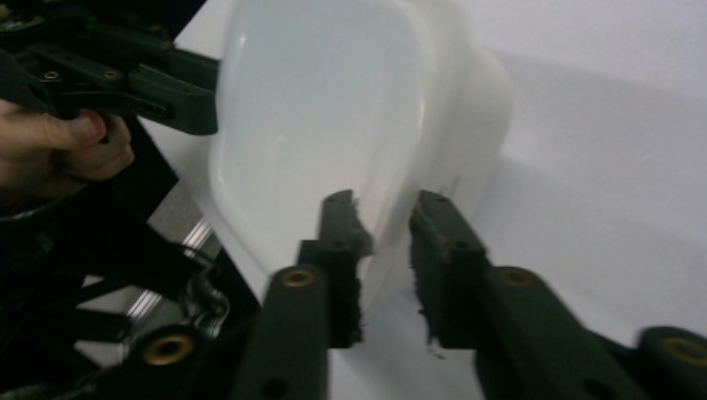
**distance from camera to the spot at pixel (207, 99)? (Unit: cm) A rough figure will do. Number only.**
16

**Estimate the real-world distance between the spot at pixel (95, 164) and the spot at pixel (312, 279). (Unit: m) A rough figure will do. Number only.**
0.21

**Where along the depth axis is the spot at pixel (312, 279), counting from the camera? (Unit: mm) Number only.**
68

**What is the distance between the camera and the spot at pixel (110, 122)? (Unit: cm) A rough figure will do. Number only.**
21

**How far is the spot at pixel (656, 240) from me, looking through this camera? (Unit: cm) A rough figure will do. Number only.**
13

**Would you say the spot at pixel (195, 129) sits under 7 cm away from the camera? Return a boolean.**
false

